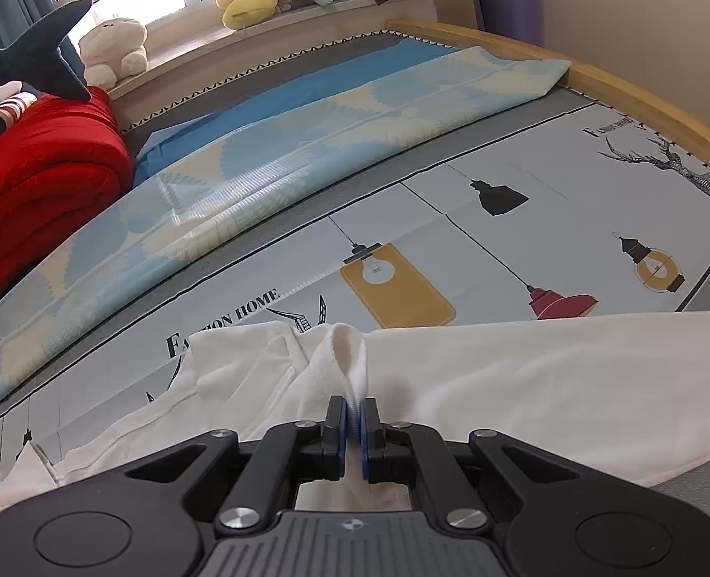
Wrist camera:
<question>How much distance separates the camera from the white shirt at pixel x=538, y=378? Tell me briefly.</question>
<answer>Depth: 259 millimetres.</answer>
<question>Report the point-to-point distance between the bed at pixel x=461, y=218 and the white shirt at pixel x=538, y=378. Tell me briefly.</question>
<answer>I'd say 192 millimetres.</answer>
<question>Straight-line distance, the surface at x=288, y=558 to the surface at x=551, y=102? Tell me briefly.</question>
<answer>707 millimetres or so.</answer>
